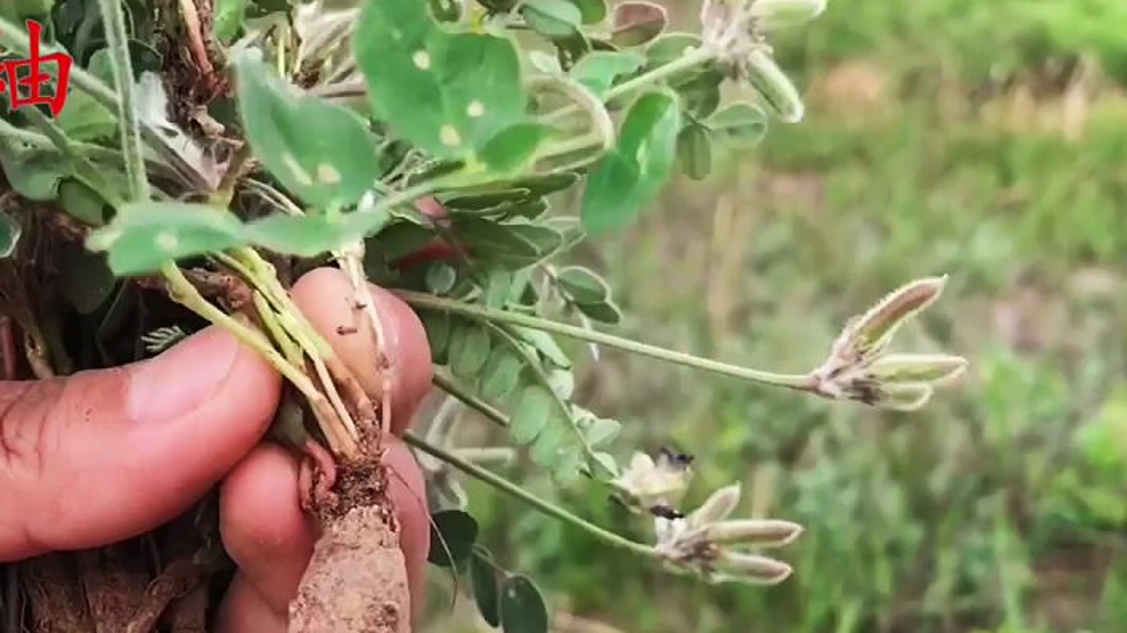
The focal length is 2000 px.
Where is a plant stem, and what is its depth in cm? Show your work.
Location: (603, 340)
Edges: (396, 290), (807, 385)
Size in the image = sqrt((807 - 396)^2 + (385 - 290)^2) = 422 px
Physical size ≈ 4.2 cm
Depth = focal length * physical size / size in the image = 2000 * 4.2 / 422 = 19.9 cm
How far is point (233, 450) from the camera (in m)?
0.198
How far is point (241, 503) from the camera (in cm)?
19.9
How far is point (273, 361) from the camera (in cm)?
18.9
